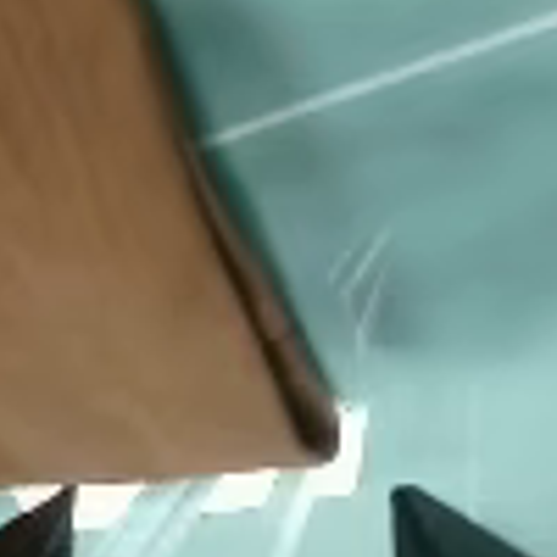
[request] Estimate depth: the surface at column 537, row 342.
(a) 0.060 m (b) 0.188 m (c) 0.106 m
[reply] b
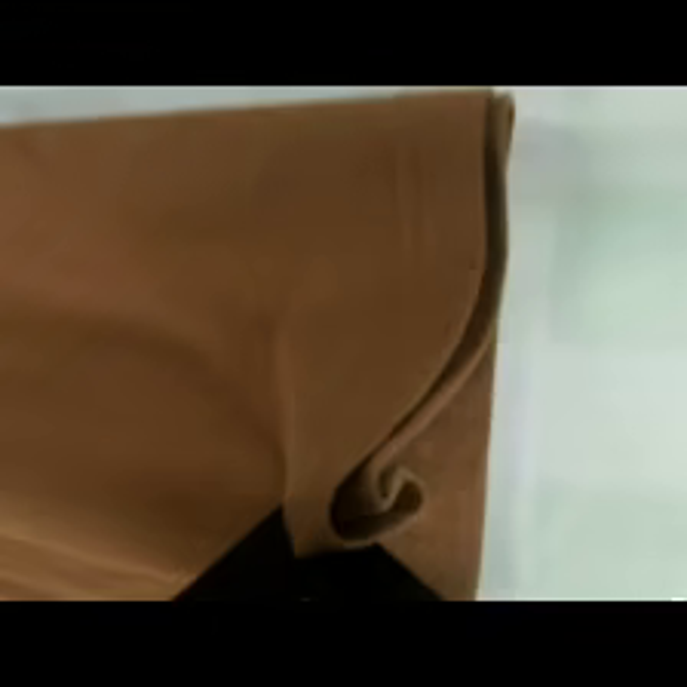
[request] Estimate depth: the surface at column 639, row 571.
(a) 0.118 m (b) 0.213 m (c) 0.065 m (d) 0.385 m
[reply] b
